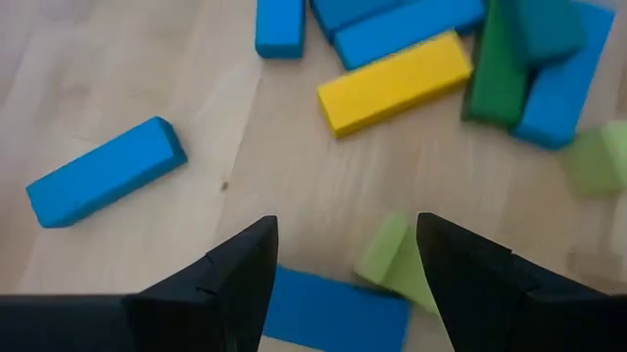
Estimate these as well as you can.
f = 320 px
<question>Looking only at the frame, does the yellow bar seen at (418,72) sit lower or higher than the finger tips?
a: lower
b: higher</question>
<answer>b: higher</answer>
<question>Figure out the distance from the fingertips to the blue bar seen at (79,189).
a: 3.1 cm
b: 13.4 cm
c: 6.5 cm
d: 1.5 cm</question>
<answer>b: 13.4 cm</answer>
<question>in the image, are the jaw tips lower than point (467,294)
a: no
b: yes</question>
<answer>a: no</answer>
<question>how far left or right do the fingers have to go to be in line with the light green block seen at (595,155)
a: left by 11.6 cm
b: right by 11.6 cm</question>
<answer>b: right by 11.6 cm</answer>
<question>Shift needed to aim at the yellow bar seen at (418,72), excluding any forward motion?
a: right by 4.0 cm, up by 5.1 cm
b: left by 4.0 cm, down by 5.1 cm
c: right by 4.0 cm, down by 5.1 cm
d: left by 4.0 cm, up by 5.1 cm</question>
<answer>a: right by 4.0 cm, up by 5.1 cm</answer>
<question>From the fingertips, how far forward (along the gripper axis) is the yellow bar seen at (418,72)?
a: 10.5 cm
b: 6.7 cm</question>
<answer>b: 6.7 cm</answer>
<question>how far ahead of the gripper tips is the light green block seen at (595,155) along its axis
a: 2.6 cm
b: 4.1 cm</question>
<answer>b: 4.1 cm</answer>
